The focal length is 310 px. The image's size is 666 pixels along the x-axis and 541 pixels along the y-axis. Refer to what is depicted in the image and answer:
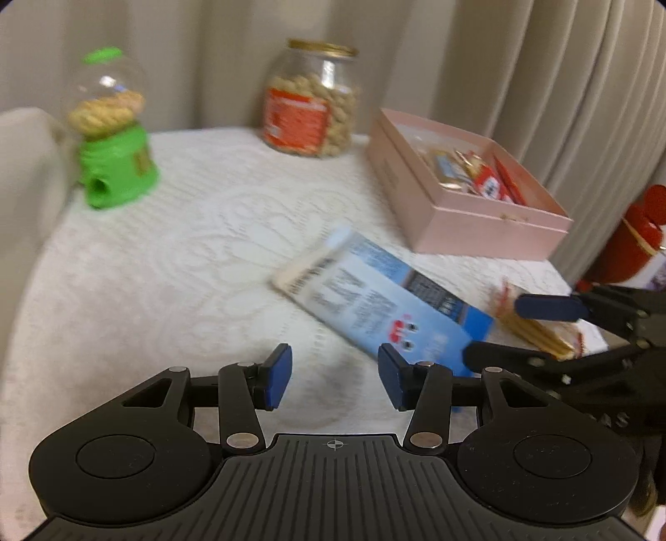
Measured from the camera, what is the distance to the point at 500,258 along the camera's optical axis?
0.298m

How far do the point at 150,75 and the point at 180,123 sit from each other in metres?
0.092

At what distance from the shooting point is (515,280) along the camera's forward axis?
0.911ft

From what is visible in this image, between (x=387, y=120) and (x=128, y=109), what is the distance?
10.79 inches

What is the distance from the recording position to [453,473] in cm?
4.9

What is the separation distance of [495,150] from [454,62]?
168 mm

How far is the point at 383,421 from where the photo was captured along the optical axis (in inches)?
6.41

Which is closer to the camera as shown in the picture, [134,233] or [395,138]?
[134,233]

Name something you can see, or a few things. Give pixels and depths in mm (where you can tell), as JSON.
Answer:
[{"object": "lace-covered counter", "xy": [175, 258]}, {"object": "blue snack packet", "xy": [375, 300]}, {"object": "pink box", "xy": [479, 217], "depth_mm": 249}]

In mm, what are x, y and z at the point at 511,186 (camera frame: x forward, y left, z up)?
(316, -210, 103)

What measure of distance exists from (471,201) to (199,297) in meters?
0.223

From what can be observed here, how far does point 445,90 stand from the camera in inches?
17.17

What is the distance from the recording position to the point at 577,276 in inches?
42.81

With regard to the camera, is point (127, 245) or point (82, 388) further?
point (127, 245)

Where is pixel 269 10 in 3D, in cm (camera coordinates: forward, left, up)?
(27.7, 8.1, 32.9)

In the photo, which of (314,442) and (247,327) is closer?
(314,442)

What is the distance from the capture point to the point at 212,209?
0.256 m

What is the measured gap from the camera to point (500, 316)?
236 mm
